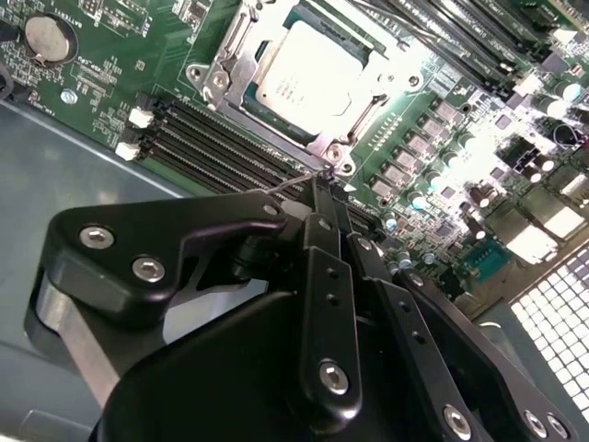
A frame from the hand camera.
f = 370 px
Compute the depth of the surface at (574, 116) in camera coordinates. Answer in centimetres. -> 18.7 cm
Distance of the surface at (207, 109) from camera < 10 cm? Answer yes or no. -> No
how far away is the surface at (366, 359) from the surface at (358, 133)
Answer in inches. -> 5.2 in
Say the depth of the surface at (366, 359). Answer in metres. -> 0.083 m
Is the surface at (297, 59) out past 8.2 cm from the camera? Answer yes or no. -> Yes
